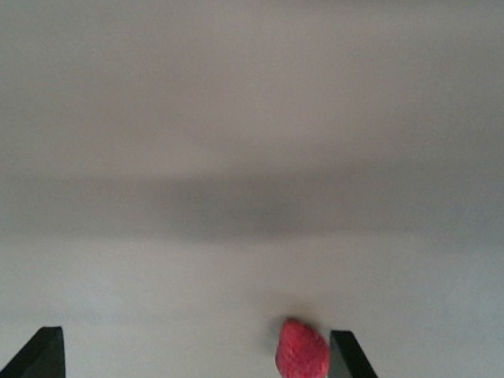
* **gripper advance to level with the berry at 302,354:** 8 centimeters
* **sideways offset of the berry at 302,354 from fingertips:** right by 5 centimeters
